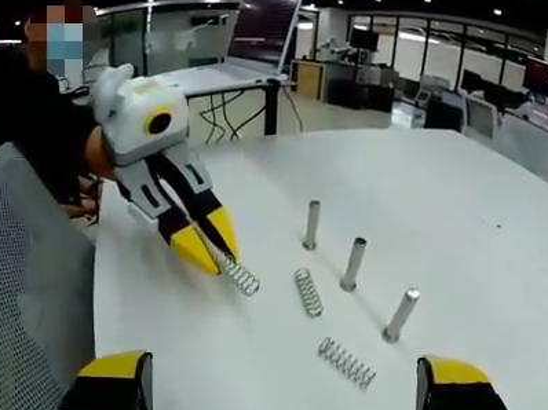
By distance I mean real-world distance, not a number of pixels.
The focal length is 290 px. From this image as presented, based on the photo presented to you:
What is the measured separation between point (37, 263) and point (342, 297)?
30.6 centimetres

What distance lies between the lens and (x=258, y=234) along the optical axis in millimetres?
352

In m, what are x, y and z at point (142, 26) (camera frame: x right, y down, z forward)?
(-2.649, -3.698, 4.706)

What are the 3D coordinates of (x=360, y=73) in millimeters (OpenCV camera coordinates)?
(1459, -2296, 4532)

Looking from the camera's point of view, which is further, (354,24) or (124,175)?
(354,24)

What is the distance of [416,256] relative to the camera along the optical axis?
0.326 meters

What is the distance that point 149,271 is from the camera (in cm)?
28.8

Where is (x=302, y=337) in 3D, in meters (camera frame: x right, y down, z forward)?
(0.024, 0.112, 0.228)

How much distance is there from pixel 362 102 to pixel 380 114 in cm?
37.5

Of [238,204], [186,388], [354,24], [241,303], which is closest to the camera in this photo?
[186,388]

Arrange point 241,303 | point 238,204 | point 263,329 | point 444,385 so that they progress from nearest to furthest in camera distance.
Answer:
point 444,385
point 263,329
point 241,303
point 238,204

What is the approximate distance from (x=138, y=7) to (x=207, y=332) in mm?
6592

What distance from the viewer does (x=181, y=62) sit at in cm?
506.3

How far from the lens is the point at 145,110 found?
0.687 ft

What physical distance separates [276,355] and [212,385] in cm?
5.7

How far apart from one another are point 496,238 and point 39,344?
591 millimetres

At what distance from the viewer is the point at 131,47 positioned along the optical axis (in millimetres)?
4798

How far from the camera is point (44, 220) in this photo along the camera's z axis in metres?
0.248

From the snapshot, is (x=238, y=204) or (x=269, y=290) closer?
(x=269, y=290)

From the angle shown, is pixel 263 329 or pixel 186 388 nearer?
pixel 186 388

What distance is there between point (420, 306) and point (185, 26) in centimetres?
622.5

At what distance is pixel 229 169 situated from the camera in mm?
511

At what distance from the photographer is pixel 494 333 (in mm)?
217
